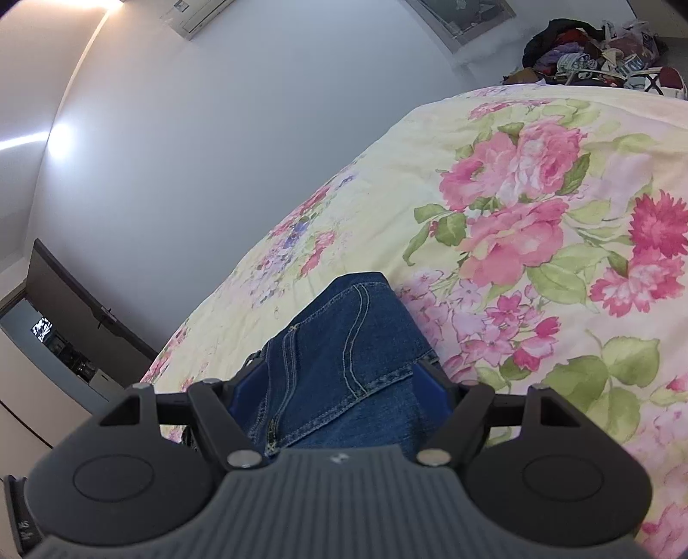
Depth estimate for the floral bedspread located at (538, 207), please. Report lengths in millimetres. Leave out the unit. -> 256
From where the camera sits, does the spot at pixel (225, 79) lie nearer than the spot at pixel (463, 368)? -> No
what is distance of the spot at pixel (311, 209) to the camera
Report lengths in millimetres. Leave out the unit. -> 895
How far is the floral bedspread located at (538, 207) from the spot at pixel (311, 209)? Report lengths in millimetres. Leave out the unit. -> 709
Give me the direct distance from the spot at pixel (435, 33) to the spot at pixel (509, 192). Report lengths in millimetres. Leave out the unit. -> 2234
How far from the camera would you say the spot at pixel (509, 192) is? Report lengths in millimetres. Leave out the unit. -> 302
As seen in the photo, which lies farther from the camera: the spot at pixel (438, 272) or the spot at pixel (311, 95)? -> spot at pixel (311, 95)
